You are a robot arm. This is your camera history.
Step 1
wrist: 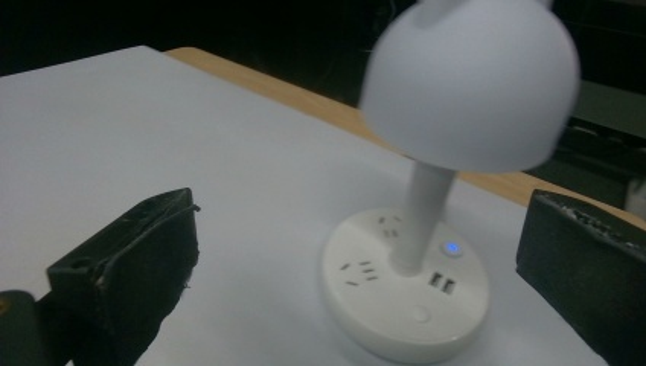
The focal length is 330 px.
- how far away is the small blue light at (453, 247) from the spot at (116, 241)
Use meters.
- Approximately 0.228 m.
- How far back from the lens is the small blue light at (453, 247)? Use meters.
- Approximately 0.243 m.
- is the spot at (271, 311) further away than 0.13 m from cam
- Yes.
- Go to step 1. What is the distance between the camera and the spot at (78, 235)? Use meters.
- Approximately 0.269 m.
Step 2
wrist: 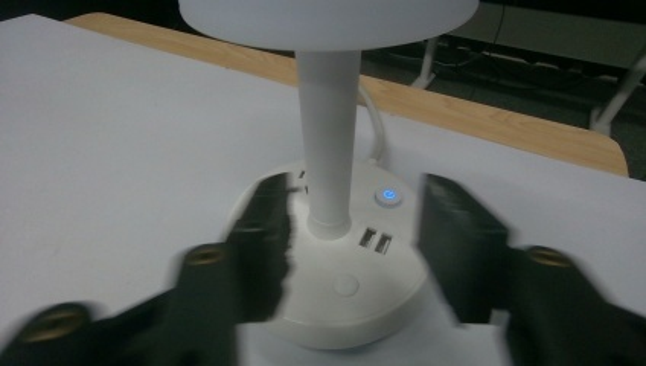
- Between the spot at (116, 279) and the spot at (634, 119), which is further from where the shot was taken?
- The spot at (634, 119).
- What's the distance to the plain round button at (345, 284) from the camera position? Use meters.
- Approximately 0.156 m.
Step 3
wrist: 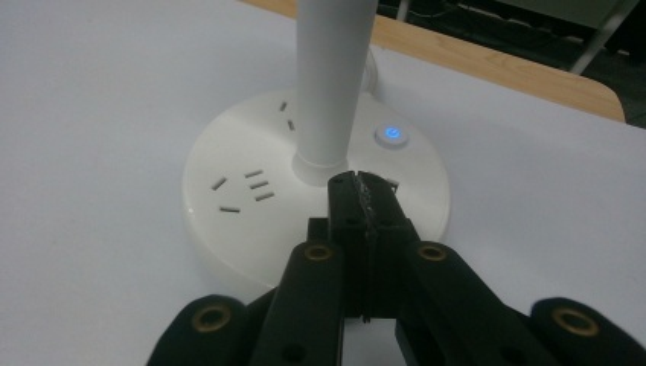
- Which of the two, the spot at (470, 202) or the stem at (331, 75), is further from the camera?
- The spot at (470, 202).
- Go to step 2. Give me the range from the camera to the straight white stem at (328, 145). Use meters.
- Approximately 0.135 m.
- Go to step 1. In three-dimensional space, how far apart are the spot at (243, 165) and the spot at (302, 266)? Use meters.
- Approximately 0.145 m.
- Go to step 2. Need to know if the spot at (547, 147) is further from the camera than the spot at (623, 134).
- No.
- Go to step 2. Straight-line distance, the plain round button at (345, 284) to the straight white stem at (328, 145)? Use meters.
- Approximately 0.067 m.
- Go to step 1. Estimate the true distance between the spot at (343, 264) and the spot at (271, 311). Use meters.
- Approximately 0.060 m.
